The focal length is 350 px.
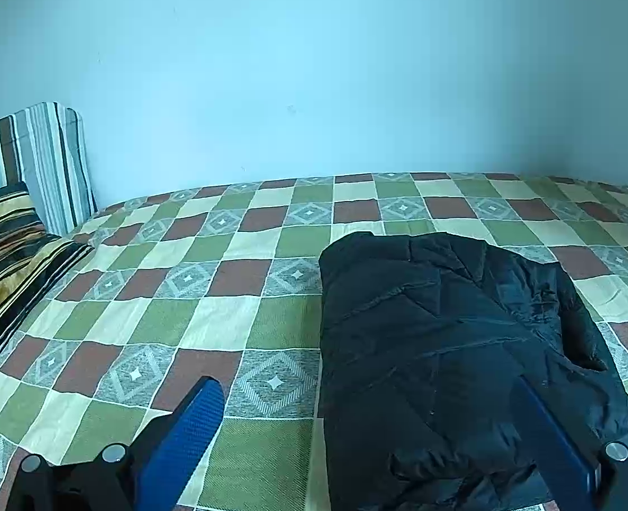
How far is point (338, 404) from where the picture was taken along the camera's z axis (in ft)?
0.818

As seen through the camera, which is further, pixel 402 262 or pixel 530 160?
pixel 530 160

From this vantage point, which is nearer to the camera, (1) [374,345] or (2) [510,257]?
(1) [374,345]

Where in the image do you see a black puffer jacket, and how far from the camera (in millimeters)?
(452,369), 218 millimeters

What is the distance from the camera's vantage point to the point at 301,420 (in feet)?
1.040

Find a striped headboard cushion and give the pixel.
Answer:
(31, 160)

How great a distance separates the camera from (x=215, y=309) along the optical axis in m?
0.503

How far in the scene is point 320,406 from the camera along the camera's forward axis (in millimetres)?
330

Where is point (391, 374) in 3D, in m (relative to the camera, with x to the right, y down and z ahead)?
(0.055, 0.086, 0.235)

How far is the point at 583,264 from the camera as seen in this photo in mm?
465

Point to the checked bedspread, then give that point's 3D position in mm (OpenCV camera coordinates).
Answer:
(254, 324), at (-83, 93, 463)

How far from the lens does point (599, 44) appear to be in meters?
0.603

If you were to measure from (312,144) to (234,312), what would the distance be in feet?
1.904

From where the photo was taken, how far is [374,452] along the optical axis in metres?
0.191

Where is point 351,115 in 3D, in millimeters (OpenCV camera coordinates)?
(88, -372, 864)

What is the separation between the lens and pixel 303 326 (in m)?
0.449

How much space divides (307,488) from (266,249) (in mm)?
446

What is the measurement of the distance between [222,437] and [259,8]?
0.957 m

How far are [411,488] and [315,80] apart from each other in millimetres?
898

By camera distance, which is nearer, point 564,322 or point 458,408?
point 458,408
